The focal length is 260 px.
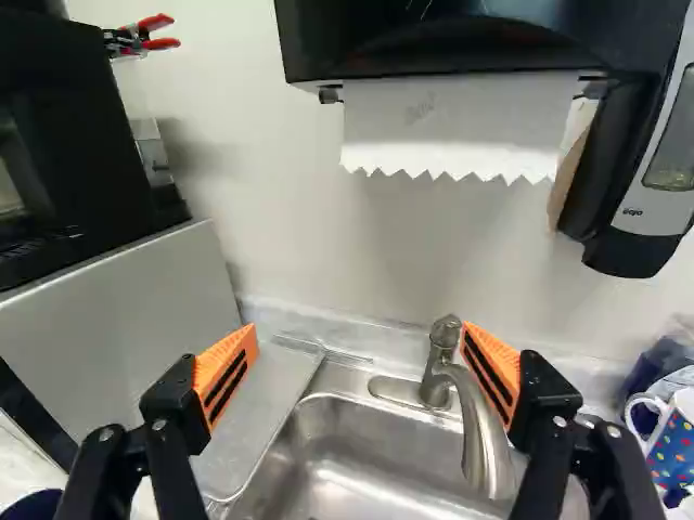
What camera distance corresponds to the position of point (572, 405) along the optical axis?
109 millimetres

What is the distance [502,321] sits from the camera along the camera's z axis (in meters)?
0.508

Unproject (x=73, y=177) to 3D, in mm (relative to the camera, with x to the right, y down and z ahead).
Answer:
(-352, -120, 308)

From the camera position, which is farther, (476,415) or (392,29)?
(476,415)

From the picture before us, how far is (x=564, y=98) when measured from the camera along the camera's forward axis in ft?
0.655

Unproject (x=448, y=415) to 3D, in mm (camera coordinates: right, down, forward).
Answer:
(168, 264, 478)

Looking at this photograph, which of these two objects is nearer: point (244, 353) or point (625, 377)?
point (244, 353)

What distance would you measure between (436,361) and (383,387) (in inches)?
5.78

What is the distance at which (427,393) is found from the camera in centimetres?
48.5

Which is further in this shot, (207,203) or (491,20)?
(207,203)

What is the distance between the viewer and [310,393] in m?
0.530

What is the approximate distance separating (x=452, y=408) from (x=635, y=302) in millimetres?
356

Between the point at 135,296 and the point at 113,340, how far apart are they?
0.070 meters

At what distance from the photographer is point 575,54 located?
0.174m

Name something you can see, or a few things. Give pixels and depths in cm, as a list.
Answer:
- towel holder (455, 43): 18.8 cm

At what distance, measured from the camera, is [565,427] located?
3.99 inches

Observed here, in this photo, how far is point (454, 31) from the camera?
0.602 ft

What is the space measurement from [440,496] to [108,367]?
63.5 centimetres
